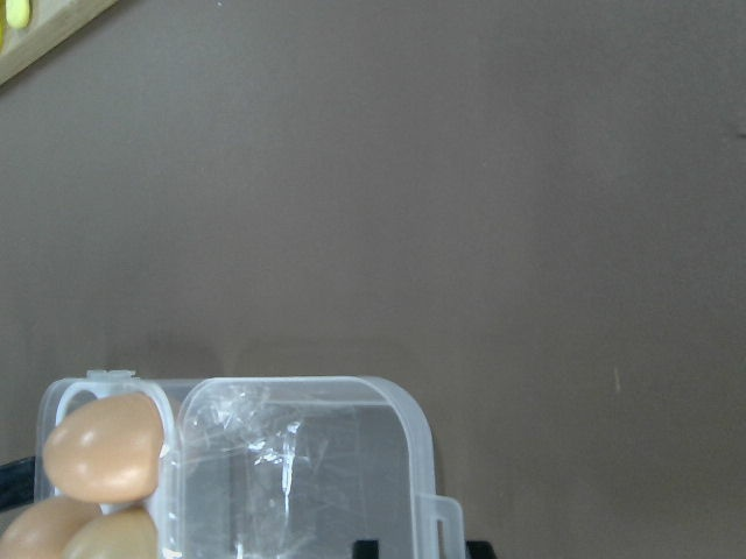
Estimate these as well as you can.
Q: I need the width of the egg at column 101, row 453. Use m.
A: 0.045 m, roughly.
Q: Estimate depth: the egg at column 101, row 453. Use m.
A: The egg at column 101, row 453 sits about 0.207 m away.
